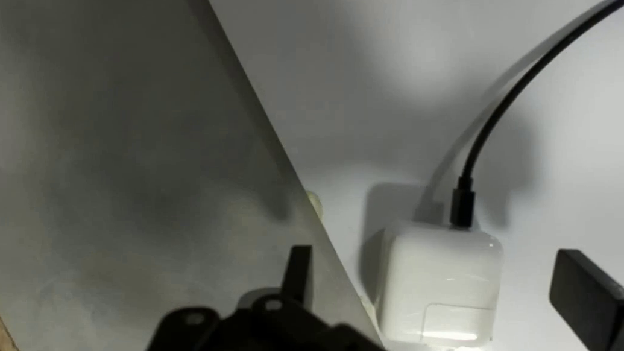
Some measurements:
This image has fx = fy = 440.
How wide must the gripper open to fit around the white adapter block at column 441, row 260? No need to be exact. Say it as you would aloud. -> four centimetres
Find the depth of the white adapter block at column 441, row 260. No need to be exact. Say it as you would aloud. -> sixteen centimetres
